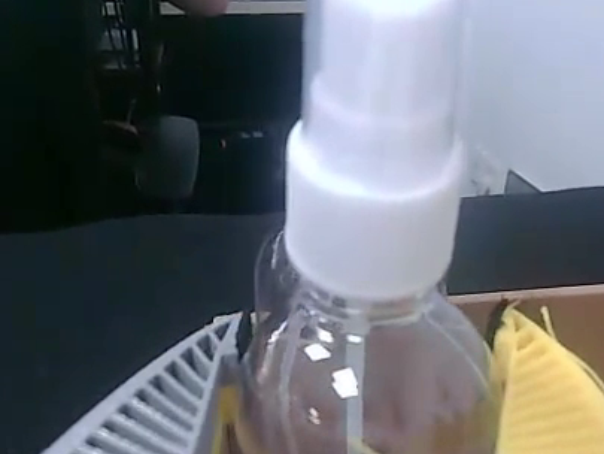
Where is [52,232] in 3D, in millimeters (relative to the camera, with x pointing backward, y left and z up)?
(-350, 126, -2)

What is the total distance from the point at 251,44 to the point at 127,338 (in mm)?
1477

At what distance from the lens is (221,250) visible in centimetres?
34.0

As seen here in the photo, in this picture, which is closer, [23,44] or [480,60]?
[23,44]

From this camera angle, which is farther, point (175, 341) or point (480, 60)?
point (480, 60)

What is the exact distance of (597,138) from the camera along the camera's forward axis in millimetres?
1097

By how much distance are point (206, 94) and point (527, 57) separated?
80.0 centimetres

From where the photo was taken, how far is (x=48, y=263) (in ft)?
1.06

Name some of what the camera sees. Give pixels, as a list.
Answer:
- capped bottle (370, 344)

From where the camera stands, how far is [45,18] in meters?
0.49

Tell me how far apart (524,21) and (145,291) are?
114.1 cm

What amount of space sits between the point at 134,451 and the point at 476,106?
1454 millimetres

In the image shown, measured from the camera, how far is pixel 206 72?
5.502 ft

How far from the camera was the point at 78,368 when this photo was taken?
0.26 meters

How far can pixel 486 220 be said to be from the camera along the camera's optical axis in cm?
37.7

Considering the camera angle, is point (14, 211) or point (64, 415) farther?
point (14, 211)

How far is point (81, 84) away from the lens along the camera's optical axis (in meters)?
0.53

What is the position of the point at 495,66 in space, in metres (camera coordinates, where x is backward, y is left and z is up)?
(-1.364, -0.396, 0.328)
